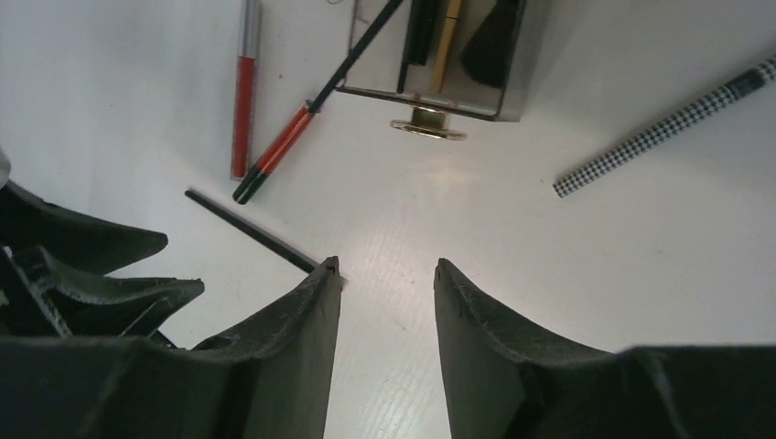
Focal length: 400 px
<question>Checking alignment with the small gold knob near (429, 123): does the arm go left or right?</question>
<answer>right</answer>
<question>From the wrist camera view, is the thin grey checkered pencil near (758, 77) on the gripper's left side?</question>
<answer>no</answer>
